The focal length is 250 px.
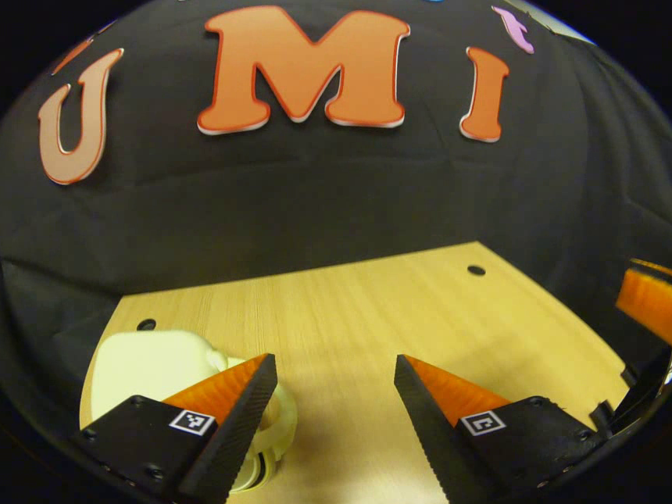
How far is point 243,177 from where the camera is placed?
0.455 meters

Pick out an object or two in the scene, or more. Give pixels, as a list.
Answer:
- cream suitcase (149, 360)
- wooden table (368, 317)

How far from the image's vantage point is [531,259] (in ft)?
2.987

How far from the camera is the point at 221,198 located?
18.32 inches

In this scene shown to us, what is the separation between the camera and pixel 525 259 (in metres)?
0.920
